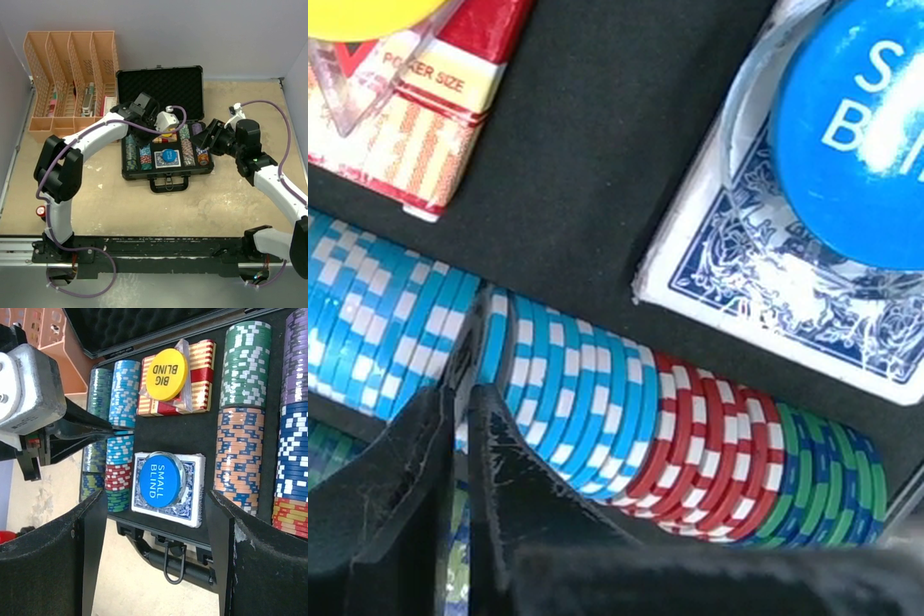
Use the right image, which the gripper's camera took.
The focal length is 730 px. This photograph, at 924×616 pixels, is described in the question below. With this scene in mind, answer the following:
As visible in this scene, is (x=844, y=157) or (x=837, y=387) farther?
(x=837, y=387)

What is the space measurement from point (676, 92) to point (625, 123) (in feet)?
0.036

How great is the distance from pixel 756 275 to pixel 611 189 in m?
0.033

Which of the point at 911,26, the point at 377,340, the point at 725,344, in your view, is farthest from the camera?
the point at 725,344

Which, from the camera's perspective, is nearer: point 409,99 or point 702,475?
point 409,99

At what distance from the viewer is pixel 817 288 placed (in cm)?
15.2

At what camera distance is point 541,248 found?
15.2 centimetres

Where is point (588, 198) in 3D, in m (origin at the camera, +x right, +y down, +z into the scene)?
(-0.006, -0.022, 0.149)

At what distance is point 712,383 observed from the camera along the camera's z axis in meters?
0.164

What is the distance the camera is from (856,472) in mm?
171

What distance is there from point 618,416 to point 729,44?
75 millimetres

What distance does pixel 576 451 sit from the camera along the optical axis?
15.3 cm

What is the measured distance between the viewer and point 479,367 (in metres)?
0.144

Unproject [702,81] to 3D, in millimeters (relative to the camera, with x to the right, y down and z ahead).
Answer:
(16, -43, 140)

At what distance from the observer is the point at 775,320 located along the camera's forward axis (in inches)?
6.11

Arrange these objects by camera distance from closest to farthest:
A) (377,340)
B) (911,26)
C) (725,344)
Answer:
(911,26), (377,340), (725,344)

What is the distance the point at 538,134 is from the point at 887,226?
65 mm

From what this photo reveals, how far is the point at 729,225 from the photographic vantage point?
5.75 inches

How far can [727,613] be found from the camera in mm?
33

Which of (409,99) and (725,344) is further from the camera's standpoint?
(725,344)

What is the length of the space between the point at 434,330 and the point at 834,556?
11.9 centimetres

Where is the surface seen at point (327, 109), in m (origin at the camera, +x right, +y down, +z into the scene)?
(-0.054, -0.037, 0.130)

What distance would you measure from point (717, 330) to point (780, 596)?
0.420 ft
